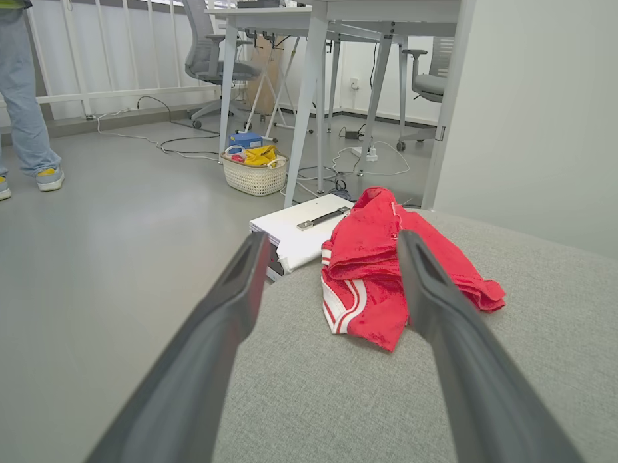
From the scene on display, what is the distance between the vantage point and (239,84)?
281.0 cm

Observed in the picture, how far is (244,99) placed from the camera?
2820mm

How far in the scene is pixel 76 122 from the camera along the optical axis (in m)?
2.335

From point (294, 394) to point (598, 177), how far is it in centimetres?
69.4

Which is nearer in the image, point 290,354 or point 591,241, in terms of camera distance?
point 290,354

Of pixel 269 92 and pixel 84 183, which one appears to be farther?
pixel 269 92

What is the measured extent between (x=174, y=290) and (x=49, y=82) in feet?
7.218

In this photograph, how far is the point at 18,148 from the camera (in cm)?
135.3

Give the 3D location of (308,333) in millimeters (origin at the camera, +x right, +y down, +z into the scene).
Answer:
(-1, 99, 320)

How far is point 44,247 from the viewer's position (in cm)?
111.6

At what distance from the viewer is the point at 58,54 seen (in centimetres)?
215.4

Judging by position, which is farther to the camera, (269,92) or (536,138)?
(269,92)

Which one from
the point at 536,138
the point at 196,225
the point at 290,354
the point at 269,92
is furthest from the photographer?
the point at 269,92

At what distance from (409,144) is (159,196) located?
1.842 meters

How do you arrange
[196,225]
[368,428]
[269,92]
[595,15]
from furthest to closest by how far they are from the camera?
[269,92] → [196,225] → [595,15] → [368,428]

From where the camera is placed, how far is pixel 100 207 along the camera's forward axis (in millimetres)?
1384

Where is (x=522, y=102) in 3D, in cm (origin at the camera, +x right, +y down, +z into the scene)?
(42.9, -26.1, 62.1)

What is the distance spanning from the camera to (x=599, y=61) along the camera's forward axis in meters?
0.521

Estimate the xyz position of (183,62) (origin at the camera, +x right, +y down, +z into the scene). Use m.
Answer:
(-1.124, -1.517, 2.868)

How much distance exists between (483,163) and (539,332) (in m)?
0.513

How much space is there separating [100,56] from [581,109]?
2938mm

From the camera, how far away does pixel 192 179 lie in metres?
1.699

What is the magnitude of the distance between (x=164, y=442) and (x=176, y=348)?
0.018m
